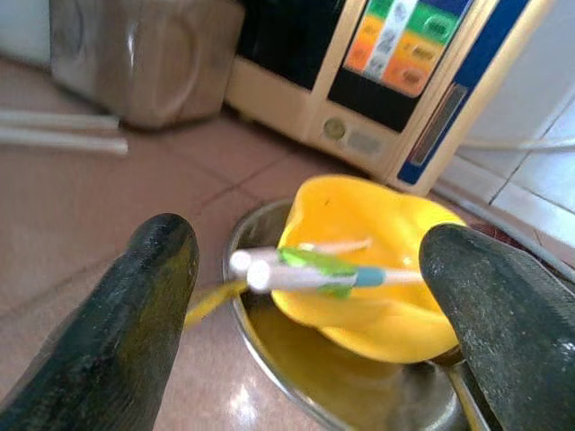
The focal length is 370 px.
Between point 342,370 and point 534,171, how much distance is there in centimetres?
39.1

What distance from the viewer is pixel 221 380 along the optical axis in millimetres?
150

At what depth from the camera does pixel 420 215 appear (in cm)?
22.7

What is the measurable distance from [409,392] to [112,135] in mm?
258

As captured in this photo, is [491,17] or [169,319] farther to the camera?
[491,17]

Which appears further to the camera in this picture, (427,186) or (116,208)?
(427,186)

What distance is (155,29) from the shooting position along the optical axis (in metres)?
0.238

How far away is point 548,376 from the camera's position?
0.196 ft

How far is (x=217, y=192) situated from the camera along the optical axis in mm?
261

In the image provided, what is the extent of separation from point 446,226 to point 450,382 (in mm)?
115

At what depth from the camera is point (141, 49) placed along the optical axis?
243 mm

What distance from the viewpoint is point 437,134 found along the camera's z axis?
0.298 metres

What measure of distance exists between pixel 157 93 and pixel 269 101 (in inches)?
4.21

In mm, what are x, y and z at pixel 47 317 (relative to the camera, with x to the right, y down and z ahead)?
(-99, 42, 146)

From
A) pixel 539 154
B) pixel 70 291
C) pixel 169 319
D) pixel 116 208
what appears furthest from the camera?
pixel 539 154

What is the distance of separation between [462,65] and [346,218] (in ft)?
0.512

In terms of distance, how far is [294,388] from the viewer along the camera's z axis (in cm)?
13.1

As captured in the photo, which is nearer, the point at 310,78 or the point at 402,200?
the point at 402,200

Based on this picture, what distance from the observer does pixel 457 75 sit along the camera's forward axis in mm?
275

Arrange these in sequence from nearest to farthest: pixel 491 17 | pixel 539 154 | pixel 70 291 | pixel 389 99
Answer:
1. pixel 70 291
2. pixel 491 17
3. pixel 389 99
4. pixel 539 154

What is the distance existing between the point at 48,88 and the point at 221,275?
0.752 ft

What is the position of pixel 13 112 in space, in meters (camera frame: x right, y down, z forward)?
(-0.191, -0.071, 0.247)

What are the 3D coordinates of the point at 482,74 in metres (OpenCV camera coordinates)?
(0.144, -0.106, 0.269)
